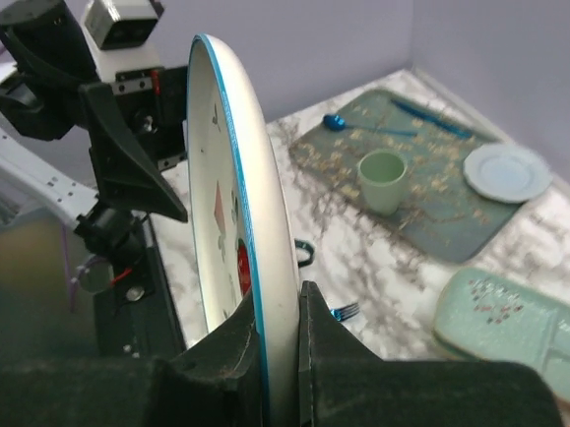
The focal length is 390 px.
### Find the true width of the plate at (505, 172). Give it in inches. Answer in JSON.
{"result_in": 6.0}

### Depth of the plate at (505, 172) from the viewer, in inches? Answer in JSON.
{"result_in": 28.4}

